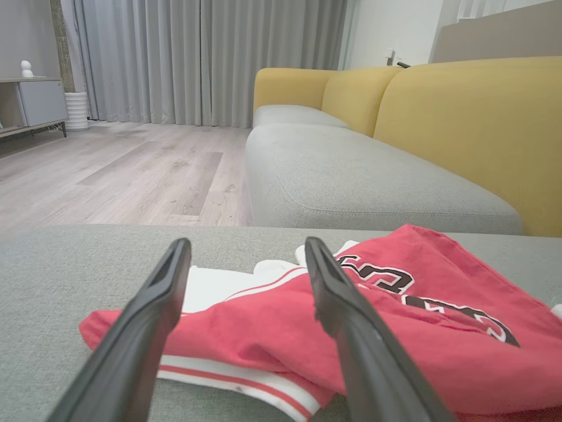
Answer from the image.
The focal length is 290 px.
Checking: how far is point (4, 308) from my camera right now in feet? 0.7 ft
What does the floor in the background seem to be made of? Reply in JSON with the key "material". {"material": "wood or wood-look planks"}
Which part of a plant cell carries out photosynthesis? The chloroplast
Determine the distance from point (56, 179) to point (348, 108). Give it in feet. 6.1 ft
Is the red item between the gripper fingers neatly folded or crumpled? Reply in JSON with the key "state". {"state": "crumpled"}
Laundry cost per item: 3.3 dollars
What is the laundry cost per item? 3.3 dollars
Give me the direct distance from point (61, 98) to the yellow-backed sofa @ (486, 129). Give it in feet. 9.6 ft
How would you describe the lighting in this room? The room is bright and evenly lit, with soft shadows.
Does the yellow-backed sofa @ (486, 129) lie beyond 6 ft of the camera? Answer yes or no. No
